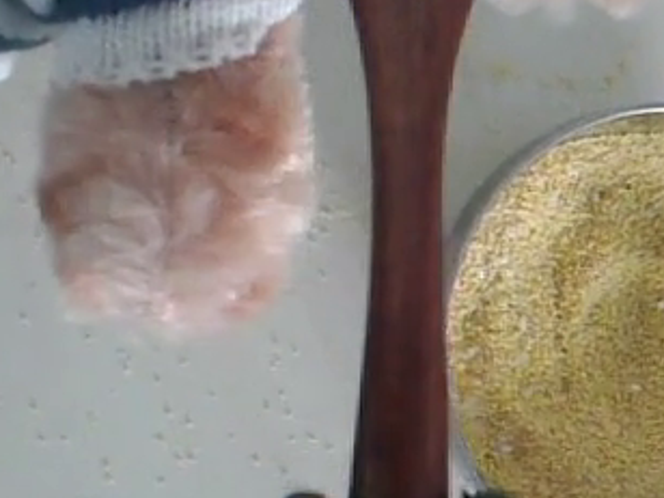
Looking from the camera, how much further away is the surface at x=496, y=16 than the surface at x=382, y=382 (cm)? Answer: 25.0 cm
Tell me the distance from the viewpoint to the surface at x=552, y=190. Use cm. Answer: 31.4 cm
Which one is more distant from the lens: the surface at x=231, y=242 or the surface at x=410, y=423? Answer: The surface at x=231, y=242
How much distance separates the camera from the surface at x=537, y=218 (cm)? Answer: 31.3 cm
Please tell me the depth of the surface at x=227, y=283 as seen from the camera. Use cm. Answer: 18.2 cm
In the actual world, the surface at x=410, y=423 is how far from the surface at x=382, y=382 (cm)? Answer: 0.5 cm
